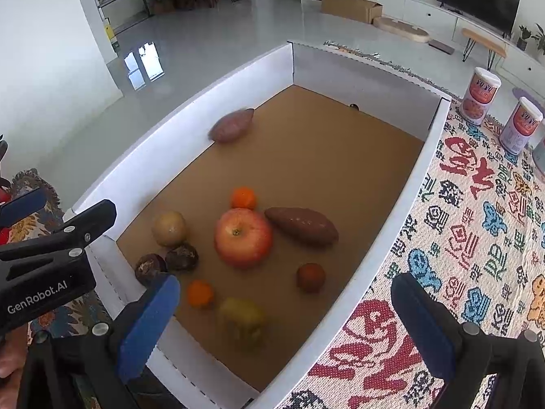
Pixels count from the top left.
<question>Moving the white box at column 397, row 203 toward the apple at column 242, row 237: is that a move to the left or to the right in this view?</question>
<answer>Left</answer>
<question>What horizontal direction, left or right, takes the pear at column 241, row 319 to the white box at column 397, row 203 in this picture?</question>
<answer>Right</answer>
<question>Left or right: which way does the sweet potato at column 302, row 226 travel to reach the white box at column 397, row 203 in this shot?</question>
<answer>Right</answer>
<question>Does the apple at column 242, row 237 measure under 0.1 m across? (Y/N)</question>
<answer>Y</answer>
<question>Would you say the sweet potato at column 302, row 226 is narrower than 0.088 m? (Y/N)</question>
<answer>Y</answer>
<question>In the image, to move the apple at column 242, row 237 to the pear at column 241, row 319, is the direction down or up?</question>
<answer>Down</answer>
